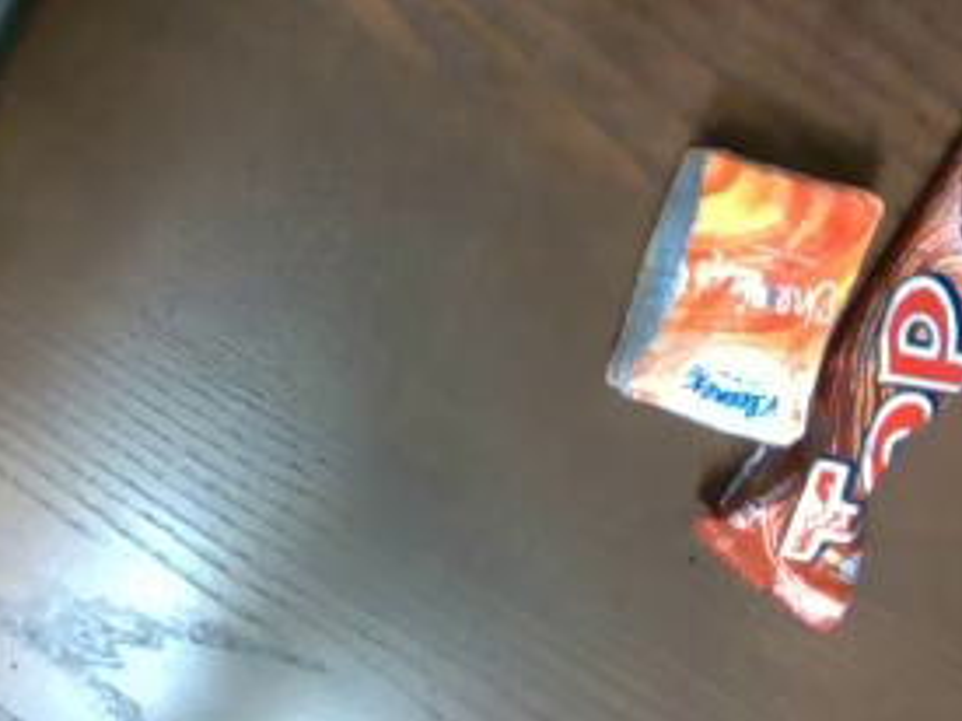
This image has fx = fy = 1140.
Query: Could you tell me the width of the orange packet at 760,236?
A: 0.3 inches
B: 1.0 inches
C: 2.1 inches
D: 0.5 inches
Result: C
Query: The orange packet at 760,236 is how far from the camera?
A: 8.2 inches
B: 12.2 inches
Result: B
